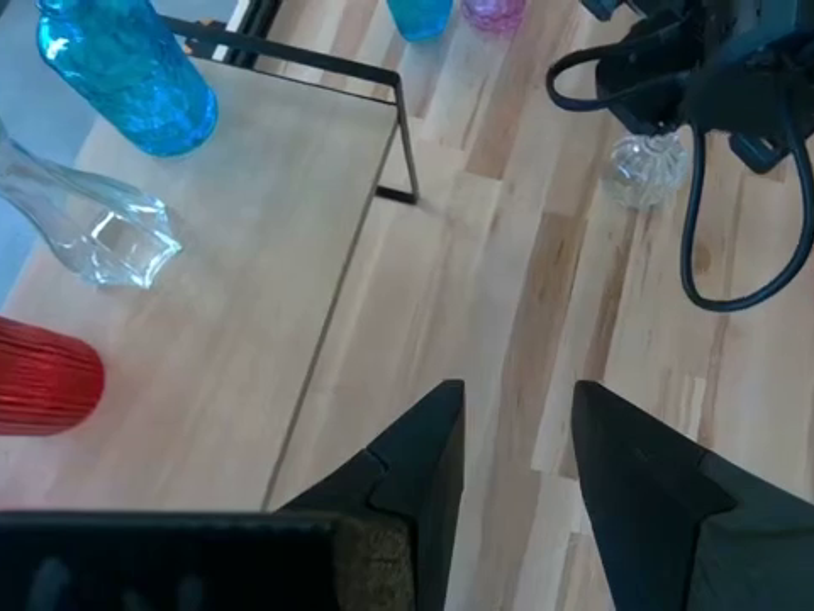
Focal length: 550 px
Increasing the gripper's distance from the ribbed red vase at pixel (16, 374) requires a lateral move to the right.
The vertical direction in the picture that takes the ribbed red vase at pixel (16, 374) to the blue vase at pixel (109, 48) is up.
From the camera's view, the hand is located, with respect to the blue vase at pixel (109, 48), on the right.
